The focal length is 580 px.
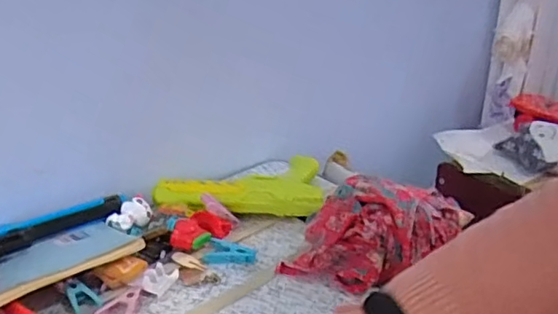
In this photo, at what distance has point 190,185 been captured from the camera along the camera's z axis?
692 mm

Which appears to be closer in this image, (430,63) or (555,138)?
(555,138)

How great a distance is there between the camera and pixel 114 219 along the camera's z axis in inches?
25.41

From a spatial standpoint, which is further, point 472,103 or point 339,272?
point 472,103

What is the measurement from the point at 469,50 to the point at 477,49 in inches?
0.59

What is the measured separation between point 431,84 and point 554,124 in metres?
0.297

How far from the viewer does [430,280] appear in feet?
1.232

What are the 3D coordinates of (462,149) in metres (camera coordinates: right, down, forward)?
(0.304, -0.012, 0.960)

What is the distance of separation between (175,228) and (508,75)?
0.742m

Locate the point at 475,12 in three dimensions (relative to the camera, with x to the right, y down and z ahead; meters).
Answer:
(0.364, -0.268, 1.078)

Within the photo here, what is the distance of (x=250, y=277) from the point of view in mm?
602

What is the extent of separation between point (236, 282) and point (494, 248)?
0.292 meters

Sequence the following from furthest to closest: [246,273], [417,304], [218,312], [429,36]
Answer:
[429,36] > [246,273] > [218,312] > [417,304]

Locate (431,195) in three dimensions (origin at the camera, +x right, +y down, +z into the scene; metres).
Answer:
(0.158, 0.040, 0.602)

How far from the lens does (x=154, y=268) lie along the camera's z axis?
1.887 feet

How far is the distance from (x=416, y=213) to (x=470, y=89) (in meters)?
0.705

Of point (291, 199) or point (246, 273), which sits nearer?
point (246, 273)

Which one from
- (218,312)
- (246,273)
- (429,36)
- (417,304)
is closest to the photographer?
(417,304)

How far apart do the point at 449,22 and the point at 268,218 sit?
0.619 metres

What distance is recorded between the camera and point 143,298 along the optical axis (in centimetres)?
55.7

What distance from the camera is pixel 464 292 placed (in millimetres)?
360

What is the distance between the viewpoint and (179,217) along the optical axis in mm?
645

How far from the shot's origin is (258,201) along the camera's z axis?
687 millimetres
